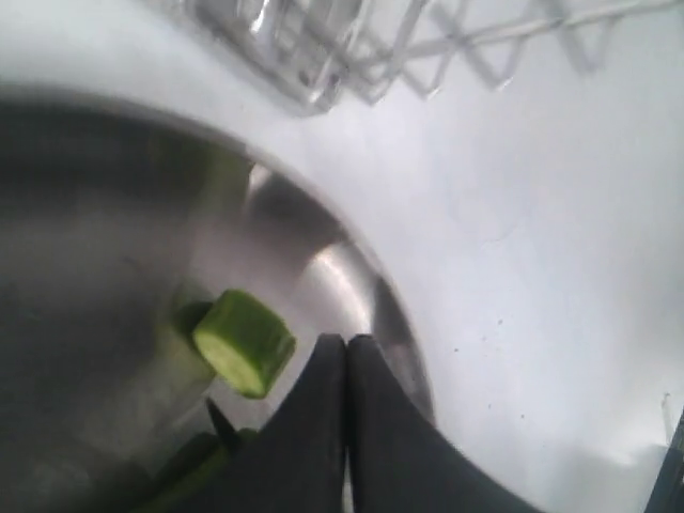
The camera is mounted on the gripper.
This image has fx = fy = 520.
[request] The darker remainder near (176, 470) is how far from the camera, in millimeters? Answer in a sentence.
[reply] The distance from the camera to the darker remainder near (176, 470) is 149 mm.
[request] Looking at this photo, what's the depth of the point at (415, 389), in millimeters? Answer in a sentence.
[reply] The point at (415, 389) appears at a camera distance of 209 mm.
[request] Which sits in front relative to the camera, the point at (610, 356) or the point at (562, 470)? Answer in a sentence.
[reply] In this photo, of the point at (610, 356) and the point at (562, 470), the one closer to the camera is the point at (562, 470).
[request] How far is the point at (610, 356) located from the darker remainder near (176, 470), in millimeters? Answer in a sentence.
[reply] In the real scene, the point at (610, 356) and the darker remainder near (176, 470) are separated by 333 mm, point to point.
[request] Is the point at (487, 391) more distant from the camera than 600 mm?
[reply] Nope.
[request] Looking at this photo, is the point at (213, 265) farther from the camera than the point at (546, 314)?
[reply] Nope.
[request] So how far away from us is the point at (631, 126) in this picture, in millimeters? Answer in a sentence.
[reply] Looking through the camera, the point at (631, 126) is about 403 mm away.
